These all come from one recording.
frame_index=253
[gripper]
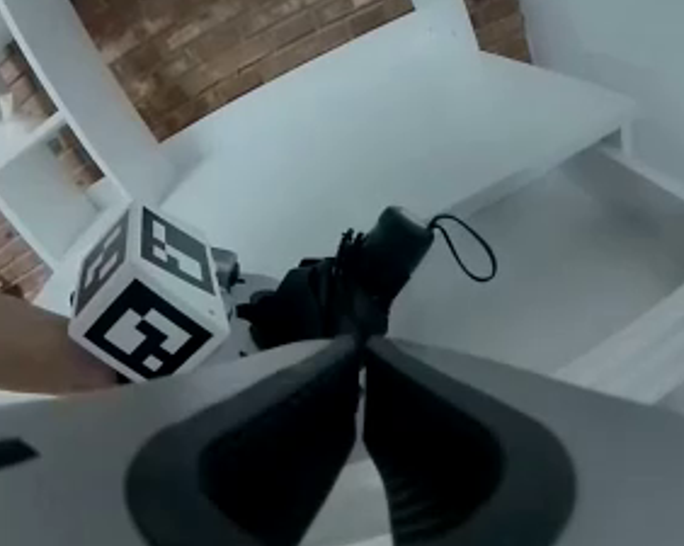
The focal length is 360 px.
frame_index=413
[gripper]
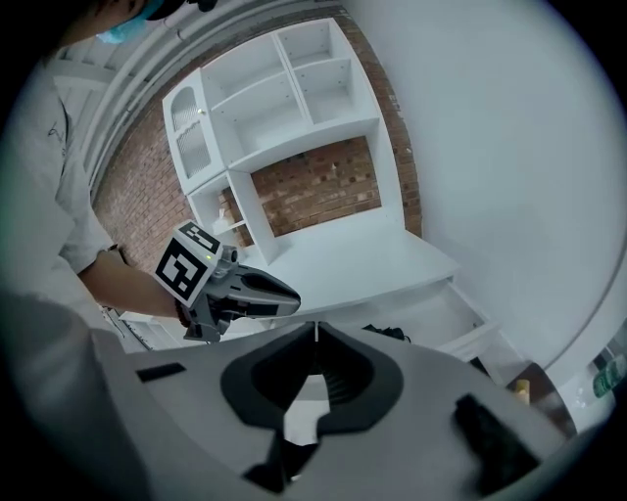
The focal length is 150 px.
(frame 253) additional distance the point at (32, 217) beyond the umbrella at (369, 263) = 0.424 m
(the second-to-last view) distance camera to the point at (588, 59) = 0.641 m
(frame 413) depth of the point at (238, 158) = 0.665 m
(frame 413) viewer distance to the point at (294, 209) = 0.946 m
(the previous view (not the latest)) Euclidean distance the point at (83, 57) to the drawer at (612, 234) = 0.947 m
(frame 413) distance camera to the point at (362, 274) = 0.448 m
